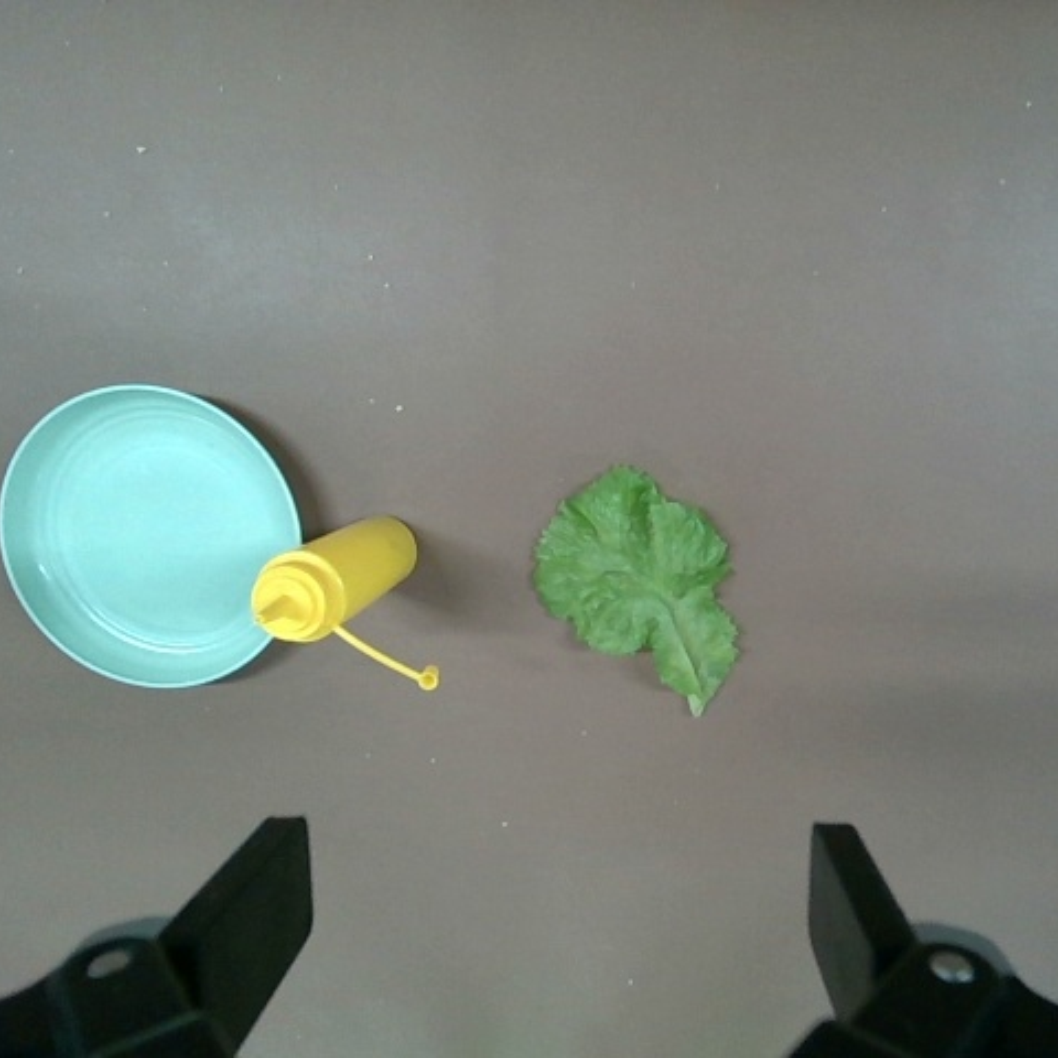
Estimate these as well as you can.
Let me know the depth of the mint-green plate located at <146, 512>. I need it in centimetres. Number only.
56.3

Teleop here, how wide is the leaf located at <631, 563> so I can set the jaws? I need it in centimetres. Number only.
14.1

Order the leaf located at <631, 563> and the yellow squeeze bottle located at <322, 583> by distance to the camera: which is closest?
yellow squeeze bottle

